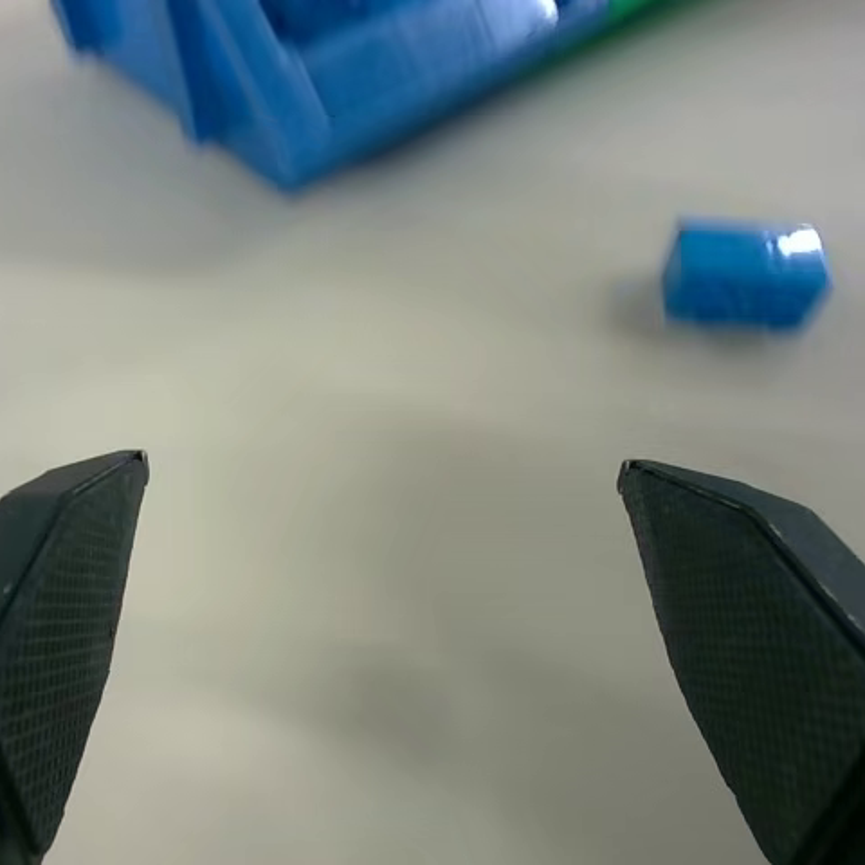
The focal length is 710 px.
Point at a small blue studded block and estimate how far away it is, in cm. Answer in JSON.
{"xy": [728, 274], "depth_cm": 15.9}
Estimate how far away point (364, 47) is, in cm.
18.6
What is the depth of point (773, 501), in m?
0.074
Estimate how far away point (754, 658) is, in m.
0.071
